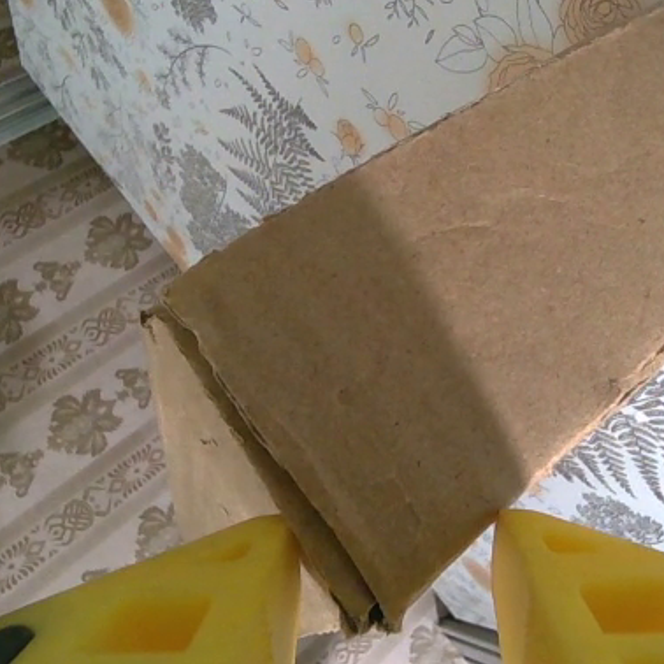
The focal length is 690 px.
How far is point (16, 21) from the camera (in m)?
0.61
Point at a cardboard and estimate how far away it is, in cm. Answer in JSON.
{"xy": [417, 336], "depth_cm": 9.5}
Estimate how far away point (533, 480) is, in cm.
9.5
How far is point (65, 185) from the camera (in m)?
0.74
